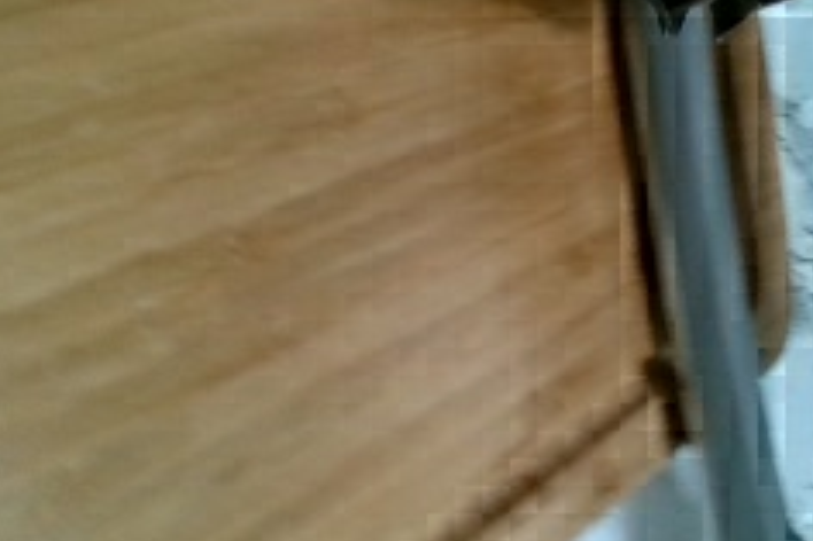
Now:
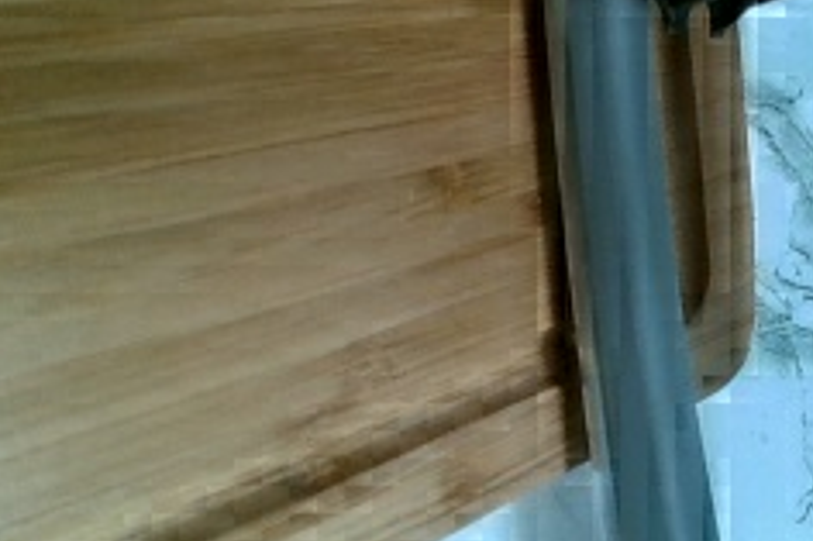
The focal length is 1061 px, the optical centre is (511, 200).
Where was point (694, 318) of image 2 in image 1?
[753, 316]
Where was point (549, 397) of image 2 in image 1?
[654, 407]
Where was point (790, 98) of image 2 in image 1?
[796, 103]
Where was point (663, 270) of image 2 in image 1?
[740, 298]
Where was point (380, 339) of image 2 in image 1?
[548, 383]
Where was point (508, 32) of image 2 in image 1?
[611, 125]
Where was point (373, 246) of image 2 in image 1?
[538, 314]
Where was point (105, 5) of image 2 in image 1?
[358, 178]
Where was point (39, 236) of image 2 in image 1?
[338, 358]
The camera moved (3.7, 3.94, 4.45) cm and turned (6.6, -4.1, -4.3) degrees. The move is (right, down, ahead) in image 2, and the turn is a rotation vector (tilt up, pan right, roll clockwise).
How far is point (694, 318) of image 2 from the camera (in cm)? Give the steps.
Match in image 1: (753, 316)
Lens distortion: small
Corrected for the turn = (753, 316) rotated by (-6.6, 4.1, 4.3) degrees = (826, 467)
Parallax in y = 467 - 318 = 149 px
Pixels from centre = 467 - 200 = 267 px
Depth = (focal length * move down - pixels from centre * move ahead) / parallax = (1061 * 3.94 - 267 * 4.45) / 149 = (4180.34 - 1188.15) / 149 = 2992.19 / 149 = 20.1 cm
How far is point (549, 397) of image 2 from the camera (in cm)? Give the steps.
Match in image 1: (654, 407)
Lens distortion: small
Corrected for the turn = (654, 407) rotated by (-6.6, 4.1, 4.3) degrees = (716, 554)
Parallax in x = 716 - 549 = 167 px
Pixels from centre = 716 - 511 = 205 px
Depth = (focal length * move right - pixels from centre * move ahead) / parallax = (1061 * 3.7 - 205 * 4.45) / 167 = (3925.7 - 912.25) / 167 = 3013.45 / 167 = 18.0 cm
